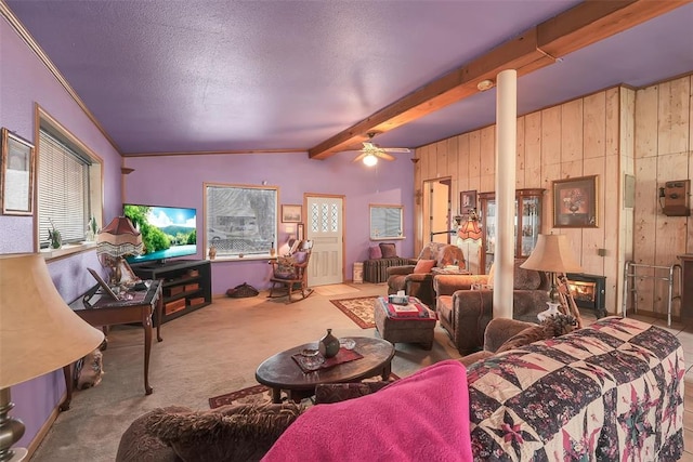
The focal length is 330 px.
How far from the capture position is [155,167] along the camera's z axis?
520 cm

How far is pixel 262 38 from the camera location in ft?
6.88

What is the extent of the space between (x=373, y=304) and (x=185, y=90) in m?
3.80

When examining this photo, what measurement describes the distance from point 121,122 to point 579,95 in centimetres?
573

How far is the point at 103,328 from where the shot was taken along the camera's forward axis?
3506 millimetres

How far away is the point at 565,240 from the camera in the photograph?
220cm

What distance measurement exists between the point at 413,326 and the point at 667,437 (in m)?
1.99

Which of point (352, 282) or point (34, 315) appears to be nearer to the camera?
point (34, 315)

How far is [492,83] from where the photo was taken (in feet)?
9.89

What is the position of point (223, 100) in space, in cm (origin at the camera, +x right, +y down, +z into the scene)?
(-115, -123, 306)

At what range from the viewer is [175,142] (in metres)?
4.54

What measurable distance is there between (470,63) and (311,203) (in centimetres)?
431

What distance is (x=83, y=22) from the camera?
170cm

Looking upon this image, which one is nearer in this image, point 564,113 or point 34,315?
point 34,315

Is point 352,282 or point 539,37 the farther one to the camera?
point 352,282

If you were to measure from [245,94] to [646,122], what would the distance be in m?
5.05

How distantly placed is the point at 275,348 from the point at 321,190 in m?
3.99

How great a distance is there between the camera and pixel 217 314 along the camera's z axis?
15.2 ft

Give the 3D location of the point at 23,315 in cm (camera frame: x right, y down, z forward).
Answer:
(-84, 22, 85)

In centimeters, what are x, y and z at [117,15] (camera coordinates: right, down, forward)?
(-118, -111, 167)

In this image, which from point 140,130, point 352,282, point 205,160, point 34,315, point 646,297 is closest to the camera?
point 34,315

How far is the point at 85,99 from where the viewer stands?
2.76 meters

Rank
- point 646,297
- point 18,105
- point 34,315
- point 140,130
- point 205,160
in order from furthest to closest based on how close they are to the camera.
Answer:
1. point 205,160
2. point 646,297
3. point 140,130
4. point 18,105
5. point 34,315
